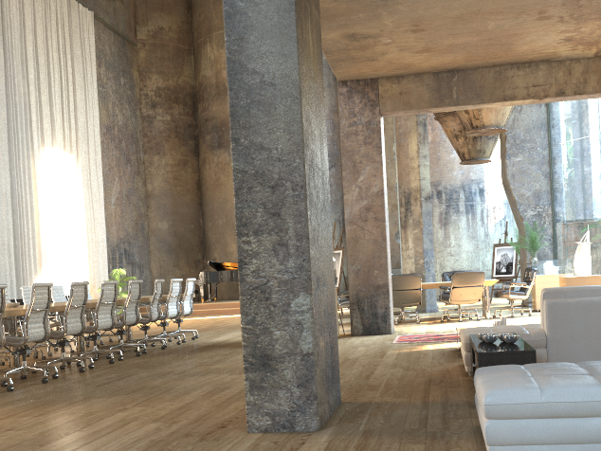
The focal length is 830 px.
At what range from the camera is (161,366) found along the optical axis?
9450 mm

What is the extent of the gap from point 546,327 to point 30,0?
16856mm

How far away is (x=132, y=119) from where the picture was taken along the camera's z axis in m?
26.8

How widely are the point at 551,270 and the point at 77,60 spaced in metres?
15.2

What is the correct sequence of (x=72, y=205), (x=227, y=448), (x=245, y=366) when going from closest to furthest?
1. (x=227, y=448)
2. (x=245, y=366)
3. (x=72, y=205)

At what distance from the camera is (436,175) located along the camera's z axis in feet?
84.6

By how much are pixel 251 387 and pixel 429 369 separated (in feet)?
10.2

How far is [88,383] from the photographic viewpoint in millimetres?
8106

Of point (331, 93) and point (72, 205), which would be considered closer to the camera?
point (72, 205)

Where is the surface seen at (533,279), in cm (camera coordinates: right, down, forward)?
(418, 99, 1497)

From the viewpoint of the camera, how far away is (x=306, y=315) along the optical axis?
4.94 meters

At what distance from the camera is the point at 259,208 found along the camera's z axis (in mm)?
5020

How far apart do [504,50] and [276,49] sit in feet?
23.8

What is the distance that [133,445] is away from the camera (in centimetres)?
474

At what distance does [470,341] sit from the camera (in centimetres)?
669

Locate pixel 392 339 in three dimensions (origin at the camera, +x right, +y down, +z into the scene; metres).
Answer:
(1.28, 1.58, 11.46)

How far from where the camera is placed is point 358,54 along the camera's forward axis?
37.2 feet

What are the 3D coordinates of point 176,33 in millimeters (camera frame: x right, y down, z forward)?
(-4156, -6399, 28625)

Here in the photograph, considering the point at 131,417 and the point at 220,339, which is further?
the point at 220,339

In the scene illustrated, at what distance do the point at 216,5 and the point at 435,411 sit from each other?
2393 centimetres

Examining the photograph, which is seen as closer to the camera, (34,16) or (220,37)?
(34,16)

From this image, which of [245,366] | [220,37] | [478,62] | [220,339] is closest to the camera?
[245,366]

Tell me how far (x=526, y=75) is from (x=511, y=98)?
0.38 m
